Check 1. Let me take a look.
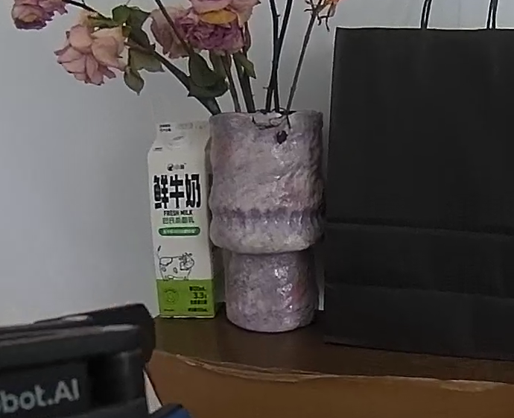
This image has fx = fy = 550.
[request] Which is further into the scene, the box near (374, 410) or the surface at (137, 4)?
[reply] From the camera's viewpoint, the farther of the box near (374, 410) and the surface at (137, 4) is the surface at (137, 4).
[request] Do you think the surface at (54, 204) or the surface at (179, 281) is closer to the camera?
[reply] Out of the surface at (54, 204) and the surface at (179, 281), closest to the camera is the surface at (179, 281).
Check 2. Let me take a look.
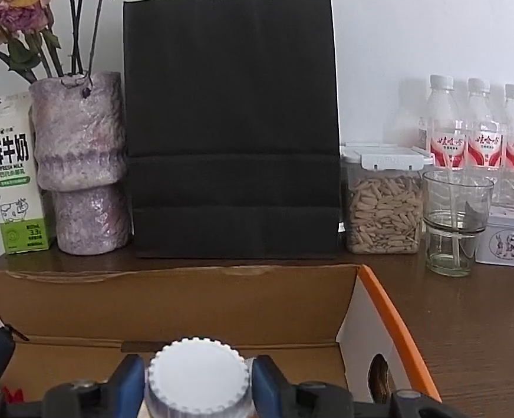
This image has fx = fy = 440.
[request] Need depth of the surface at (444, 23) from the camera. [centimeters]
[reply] The distance from the camera to the surface at (444, 23) is 54.9 cm.
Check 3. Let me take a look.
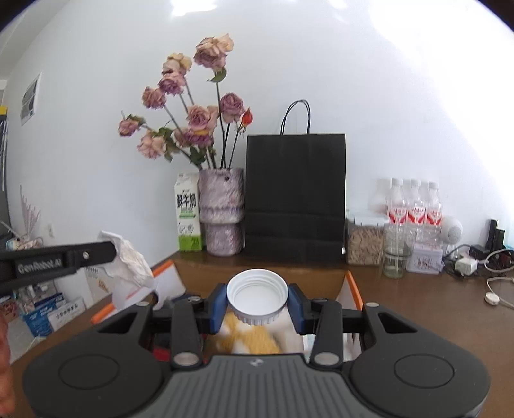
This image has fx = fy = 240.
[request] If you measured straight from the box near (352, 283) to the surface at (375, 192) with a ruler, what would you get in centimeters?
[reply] Measured point to point, the box near (352, 283) and the surface at (375, 192) are 38.8 cm apart.
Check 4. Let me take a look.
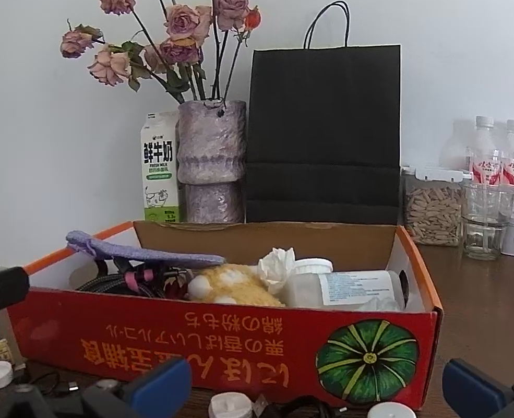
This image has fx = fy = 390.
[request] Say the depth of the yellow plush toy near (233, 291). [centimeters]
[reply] Seen from the camera, the yellow plush toy near (233, 291) lies at a depth of 27.2 cm.
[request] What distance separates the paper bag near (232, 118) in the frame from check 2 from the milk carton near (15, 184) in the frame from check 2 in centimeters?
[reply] Going straight from the paper bag near (232, 118) in the frame from check 2 to the milk carton near (15, 184) in the frame from check 2 covers 31.9 cm.
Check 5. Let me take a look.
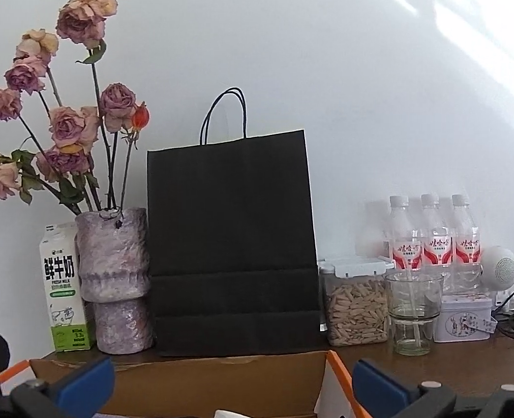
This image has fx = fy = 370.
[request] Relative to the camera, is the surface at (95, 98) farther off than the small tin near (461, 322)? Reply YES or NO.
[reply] YES
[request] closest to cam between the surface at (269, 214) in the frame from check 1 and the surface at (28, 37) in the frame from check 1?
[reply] Comparing how far the surface at (269, 214) in the frame from check 1 and the surface at (28, 37) in the frame from check 1 are from the camera, the nearer is the surface at (269, 214) in the frame from check 1.
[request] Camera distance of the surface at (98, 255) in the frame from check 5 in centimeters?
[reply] In camera coordinates, the surface at (98, 255) in the frame from check 5 has a depth of 53.5 cm.
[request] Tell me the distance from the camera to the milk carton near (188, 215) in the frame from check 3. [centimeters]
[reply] Looking through the camera, the milk carton near (188, 215) in the frame from check 3 is about 68.0 cm away.
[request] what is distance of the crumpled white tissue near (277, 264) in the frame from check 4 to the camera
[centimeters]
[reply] Looking through the camera, the crumpled white tissue near (277, 264) in the frame from check 4 is about 28.5 cm away.
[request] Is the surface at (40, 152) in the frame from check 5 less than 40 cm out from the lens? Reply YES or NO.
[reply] NO
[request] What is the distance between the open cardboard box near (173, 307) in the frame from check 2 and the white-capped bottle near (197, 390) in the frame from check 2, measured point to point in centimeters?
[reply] Going straight from the open cardboard box near (173, 307) in the frame from check 2 to the white-capped bottle near (197, 390) in the frame from check 2 covers 22.2 cm.
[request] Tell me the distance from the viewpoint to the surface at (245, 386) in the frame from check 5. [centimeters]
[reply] The camera sees the surface at (245, 386) in the frame from check 5 at a depth of 31.3 cm.
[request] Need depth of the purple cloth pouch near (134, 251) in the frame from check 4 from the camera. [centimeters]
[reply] The z-distance from the camera to the purple cloth pouch near (134, 251) in the frame from check 4 is 31.8 cm.
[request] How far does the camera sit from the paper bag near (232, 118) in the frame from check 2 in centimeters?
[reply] The estimated depth of the paper bag near (232, 118) in the frame from check 2 from the camera is 50.0 cm.
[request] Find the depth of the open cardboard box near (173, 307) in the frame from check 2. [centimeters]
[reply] From where the picture was taken, the open cardboard box near (173, 307) in the frame from check 2 is about 32.8 cm away.
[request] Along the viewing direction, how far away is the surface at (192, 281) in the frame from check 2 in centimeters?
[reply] The range from the camera to the surface at (192, 281) in the frame from check 2 is 32.2 cm.
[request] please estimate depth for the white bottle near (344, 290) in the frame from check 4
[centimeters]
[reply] The z-distance from the camera to the white bottle near (344, 290) in the frame from check 4 is 26.3 cm.
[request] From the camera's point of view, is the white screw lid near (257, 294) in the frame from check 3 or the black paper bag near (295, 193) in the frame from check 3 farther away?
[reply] Seen from the camera, of the black paper bag near (295, 193) in the frame from check 3 and the white screw lid near (257, 294) in the frame from check 3 the further one is the black paper bag.
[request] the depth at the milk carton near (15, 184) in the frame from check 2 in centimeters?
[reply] The milk carton near (15, 184) in the frame from check 2 appears at a camera distance of 54.9 cm.
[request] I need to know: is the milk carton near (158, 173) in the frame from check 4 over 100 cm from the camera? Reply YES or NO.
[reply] NO
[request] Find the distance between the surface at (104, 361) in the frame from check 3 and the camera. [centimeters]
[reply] Measured from the camera, the surface at (104, 361) in the frame from check 3 is 4.7 cm away.
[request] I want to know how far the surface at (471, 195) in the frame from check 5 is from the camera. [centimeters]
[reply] The depth of the surface at (471, 195) in the frame from check 5 is 60.6 cm.
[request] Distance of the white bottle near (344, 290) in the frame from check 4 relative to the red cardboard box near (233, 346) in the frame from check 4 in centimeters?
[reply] The red cardboard box near (233, 346) in the frame from check 4 and the white bottle near (344, 290) in the frame from check 4 sit about 9.1 cm from each other.
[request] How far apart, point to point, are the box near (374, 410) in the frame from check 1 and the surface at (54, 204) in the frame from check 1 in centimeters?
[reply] The estimated distance from the surface at (54, 204) in the frame from check 1 to the box near (374, 410) in the frame from check 1 is 67.5 cm.
